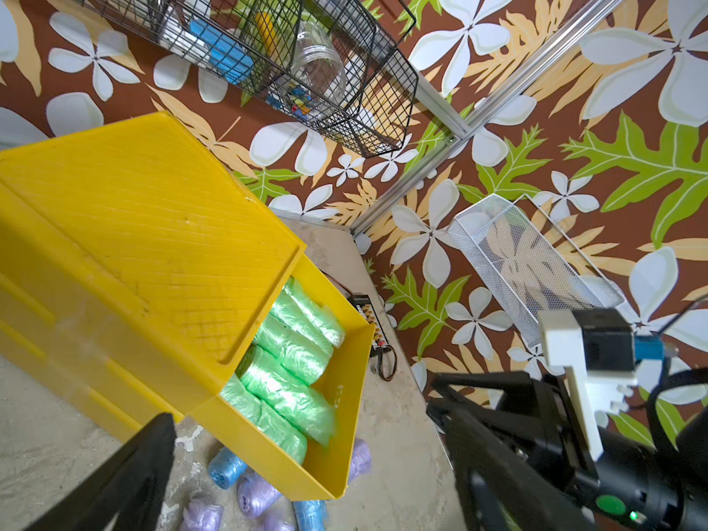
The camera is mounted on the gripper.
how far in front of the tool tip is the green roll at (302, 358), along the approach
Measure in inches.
About 6.4 inches, forward only.
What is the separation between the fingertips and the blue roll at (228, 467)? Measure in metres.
The gap is 0.326 metres.
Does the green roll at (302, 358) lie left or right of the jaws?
Looks like left.
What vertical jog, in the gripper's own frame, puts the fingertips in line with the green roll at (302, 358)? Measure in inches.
Shift 5.1 inches down.
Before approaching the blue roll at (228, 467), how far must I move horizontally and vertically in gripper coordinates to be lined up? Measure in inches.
The gripper should go 4.0 inches left and 10.7 inches down.
